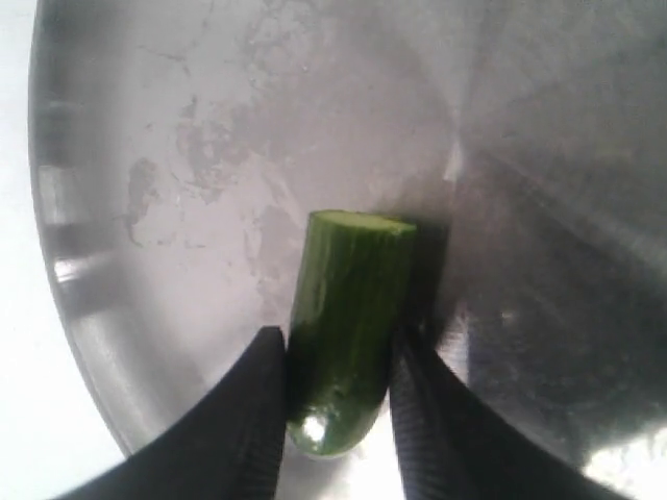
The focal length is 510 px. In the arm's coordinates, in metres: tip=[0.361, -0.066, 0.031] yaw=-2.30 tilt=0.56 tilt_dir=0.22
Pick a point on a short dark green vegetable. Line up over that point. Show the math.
Short dark green vegetable: pixel (349, 328)
Spot straight below the gripper: (339, 363)
Gap right in the picture ≈ 0.007 m
Gap up in the picture ≈ 0.012 m
Picture right, in the arm's axes = (cos(yaw), sin(yaw)) = (cos(-2.30), sin(-2.30)) = (-0.666, -0.746)
Picture up, in the arm's axes = (-sin(yaw), cos(yaw)) = (0.746, -0.666)
Move = gap right × picture right + gap up × picture up = 0.007 × (-0.666, -0.746) + 0.012 × (0.746, -0.666) = (0.004, -0.013) m
Goal = tip + move = (0.361, -0.066) + (0.004, -0.013) = (0.365, -0.079) m
Distance to move = √(0.004² + (-0.013)²) = 0.014 m
Lined up before the move (within 0.02 m)? 0.014 < 0.02, so yes
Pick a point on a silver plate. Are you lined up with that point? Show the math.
Silver plate: pixel (189, 156)
Spot straight below the gripper: (339, 363)
Gap right in the picture ≈ -0.055 m
Gap up in the picture ≈ 0.051 m
Picture right, in the arm's axes = (cos(yaw), sin(yaw)) = (cos(-2.30), sin(-2.30)) = (-0.666, -0.746)
Picture up, in the arm's axes = (-sin(yaw), cos(yaw)) = (0.746, -0.666)
Move = gap right × picture right + gap up × picture up = -0.055 × (-0.666, -0.746) + 0.051 × (0.746, -0.666) = (0.075, 0.007) m
Goal = tip + move = (0.361, -0.066) + (0.075, 0.007) = (0.436, -0.059) m
Distance to move = √(0.075² + 0.007²) = 0.075 m
Lined up (within 0.02 m)? 0.075 ≥ 0.02, so no
